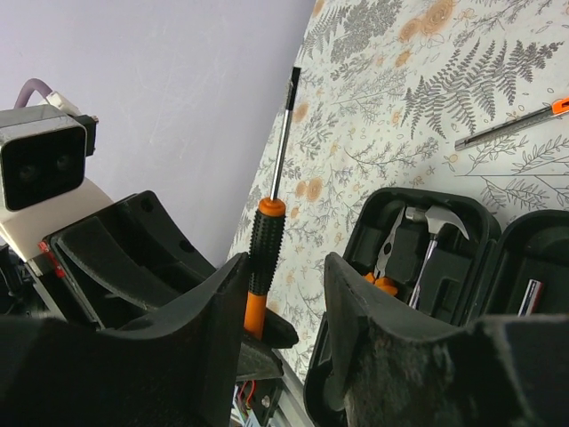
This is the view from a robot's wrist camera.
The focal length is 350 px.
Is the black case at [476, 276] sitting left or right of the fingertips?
right
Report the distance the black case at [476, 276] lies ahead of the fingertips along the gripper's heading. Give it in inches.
about 1.8 inches
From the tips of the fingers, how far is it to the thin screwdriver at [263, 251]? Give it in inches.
about 0.5 inches
